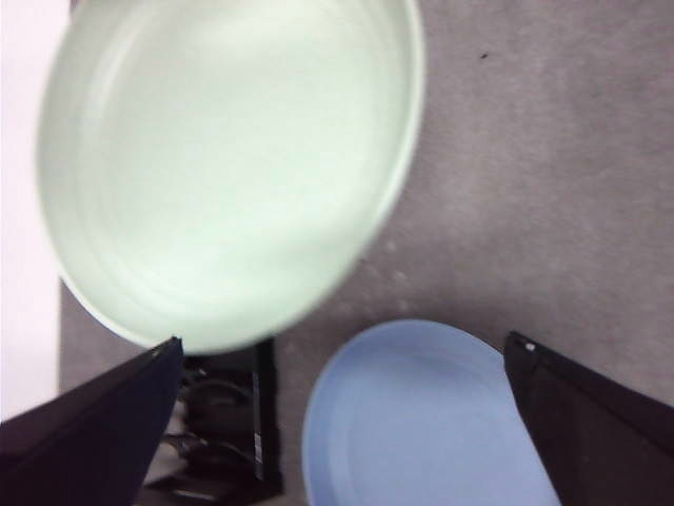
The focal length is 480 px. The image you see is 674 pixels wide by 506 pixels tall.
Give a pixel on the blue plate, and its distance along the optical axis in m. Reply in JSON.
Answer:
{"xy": [420, 423], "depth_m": 0.084}

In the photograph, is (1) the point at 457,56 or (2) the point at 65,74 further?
(1) the point at 457,56

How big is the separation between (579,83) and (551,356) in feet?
0.928

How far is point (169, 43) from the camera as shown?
0.843 feet

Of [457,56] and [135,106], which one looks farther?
[457,56]

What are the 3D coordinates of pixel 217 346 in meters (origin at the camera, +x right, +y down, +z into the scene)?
(-0.059, 0.043, 0.223)

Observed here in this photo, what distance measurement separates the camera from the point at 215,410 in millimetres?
448

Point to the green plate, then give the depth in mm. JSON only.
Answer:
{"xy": [232, 158], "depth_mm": 241}

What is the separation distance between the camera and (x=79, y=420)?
6.8cm

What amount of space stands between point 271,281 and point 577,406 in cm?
17.0

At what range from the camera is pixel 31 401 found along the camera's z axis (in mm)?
633

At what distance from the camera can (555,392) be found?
0.285 ft

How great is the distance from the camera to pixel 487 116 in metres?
0.349

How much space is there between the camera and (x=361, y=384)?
0.375m

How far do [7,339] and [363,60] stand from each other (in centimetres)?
63.7

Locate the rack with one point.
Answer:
[226, 423]

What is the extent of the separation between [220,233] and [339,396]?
0.194 m

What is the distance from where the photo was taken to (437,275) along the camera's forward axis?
0.357 metres

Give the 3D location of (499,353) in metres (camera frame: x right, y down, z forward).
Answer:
(0.098, 0.063, 0.302)

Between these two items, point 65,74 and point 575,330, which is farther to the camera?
point 575,330
